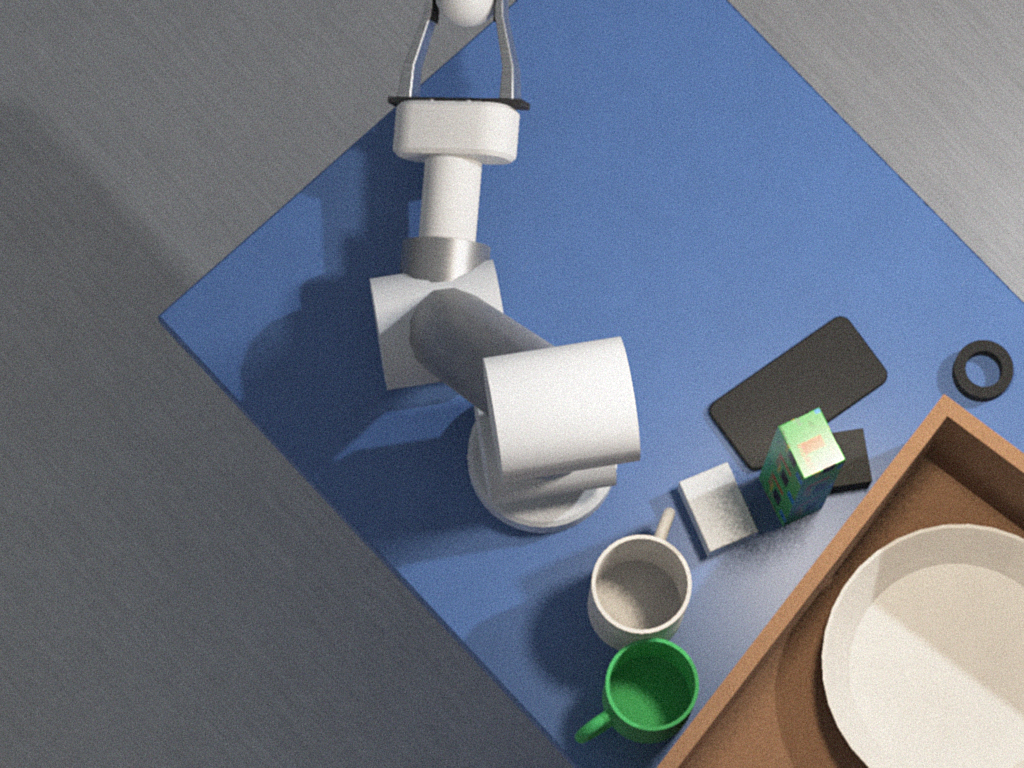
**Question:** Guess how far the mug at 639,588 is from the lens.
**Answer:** 11.0 feet

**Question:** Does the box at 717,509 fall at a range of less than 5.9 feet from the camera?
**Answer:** no

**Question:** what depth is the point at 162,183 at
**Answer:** 13.8 feet

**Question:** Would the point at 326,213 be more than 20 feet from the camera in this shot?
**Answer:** no

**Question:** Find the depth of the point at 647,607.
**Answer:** 11.0 feet

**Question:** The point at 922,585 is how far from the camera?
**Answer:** 11.0 feet

